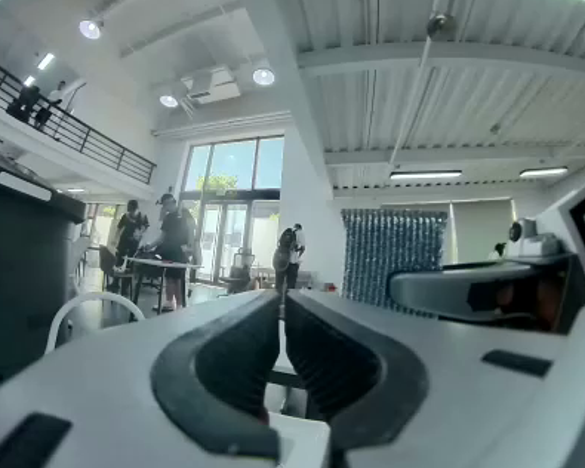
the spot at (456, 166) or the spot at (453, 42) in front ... the spot at (453, 42)
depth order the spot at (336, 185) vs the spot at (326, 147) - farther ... the spot at (336, 185)
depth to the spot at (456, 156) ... 2.82 m
